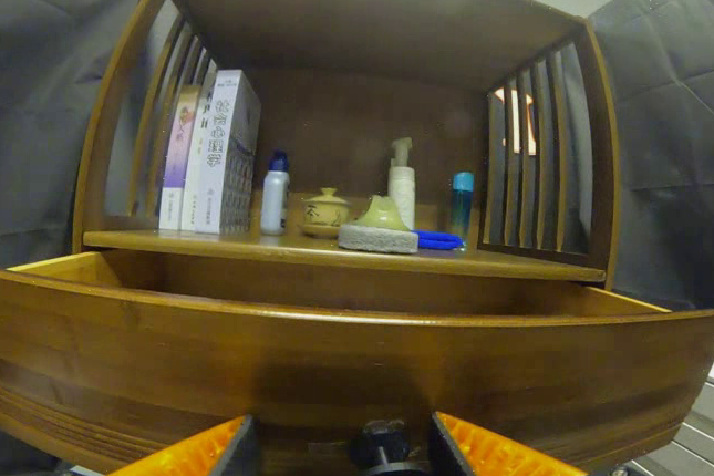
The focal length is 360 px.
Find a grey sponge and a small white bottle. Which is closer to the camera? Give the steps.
Grey sponge: at (362, 238), depth ≈ 31.0 cm
Small white bottle: at (273, 185), depth ≈ 48.8 cm
Compare the depths: 31.0 < 48.8
Closer to the camera: grey sponge
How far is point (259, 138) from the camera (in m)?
0.60
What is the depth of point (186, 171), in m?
0.44
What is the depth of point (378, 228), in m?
0.31
